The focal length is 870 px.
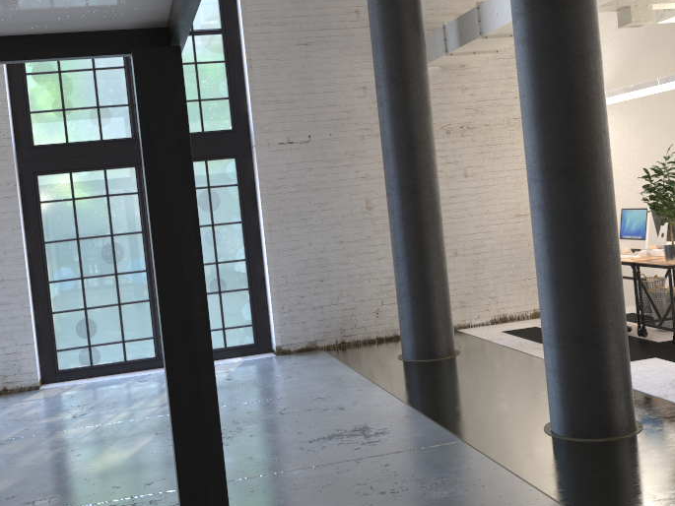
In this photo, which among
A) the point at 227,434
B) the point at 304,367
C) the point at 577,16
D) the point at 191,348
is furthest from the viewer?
the point at 304,367

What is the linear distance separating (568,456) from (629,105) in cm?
640

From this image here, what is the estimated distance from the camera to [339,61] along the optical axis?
9.57 metres

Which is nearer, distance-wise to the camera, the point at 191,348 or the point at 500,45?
the point at 191,348

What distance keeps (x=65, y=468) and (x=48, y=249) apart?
3.77 m

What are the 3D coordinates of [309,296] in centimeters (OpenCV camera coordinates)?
(-30, 48, 959)

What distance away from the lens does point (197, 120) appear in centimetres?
954

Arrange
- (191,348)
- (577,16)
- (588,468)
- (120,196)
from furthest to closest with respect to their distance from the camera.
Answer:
(120,196) → (577,16) → (588,468) → (191,348)

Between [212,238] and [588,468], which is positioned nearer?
[588,468]

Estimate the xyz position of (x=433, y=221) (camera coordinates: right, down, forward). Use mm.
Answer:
(918, -310, 8413)

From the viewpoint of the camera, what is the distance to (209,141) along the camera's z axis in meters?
9.52

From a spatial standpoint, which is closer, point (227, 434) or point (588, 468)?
point (588, 468)

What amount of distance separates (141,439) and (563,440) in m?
3.05

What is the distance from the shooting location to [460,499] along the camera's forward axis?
4.66m

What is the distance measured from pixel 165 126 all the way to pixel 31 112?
691cm

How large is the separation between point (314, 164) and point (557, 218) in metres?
4.50

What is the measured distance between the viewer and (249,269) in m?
9.68

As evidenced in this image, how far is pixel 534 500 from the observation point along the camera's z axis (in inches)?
179

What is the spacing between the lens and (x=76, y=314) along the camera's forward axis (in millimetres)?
9311

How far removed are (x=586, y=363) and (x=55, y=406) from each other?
4.93 m

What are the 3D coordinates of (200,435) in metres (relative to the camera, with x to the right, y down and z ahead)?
(-0.45, 0.60, 2.89)

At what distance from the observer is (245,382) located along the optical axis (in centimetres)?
826

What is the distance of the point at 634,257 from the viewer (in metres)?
8.65
